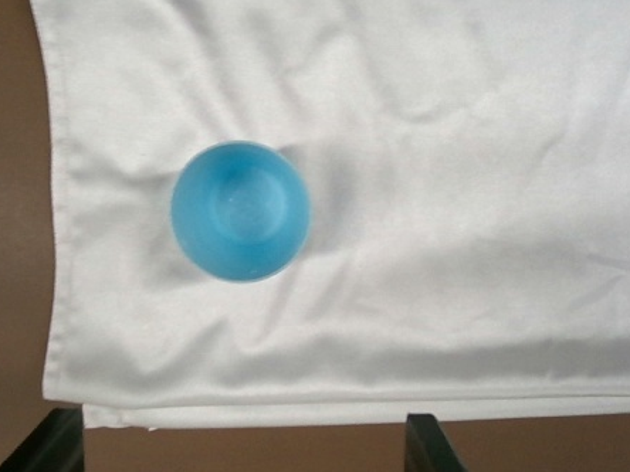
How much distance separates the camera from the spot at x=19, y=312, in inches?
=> 14.5 inches.
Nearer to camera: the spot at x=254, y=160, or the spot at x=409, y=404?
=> The spot at x=254, y=160.
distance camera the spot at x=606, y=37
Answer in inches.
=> 15.0 inches.
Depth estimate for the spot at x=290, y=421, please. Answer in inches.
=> 15.0 inches.
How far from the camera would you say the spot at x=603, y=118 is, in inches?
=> 15.2 inches.
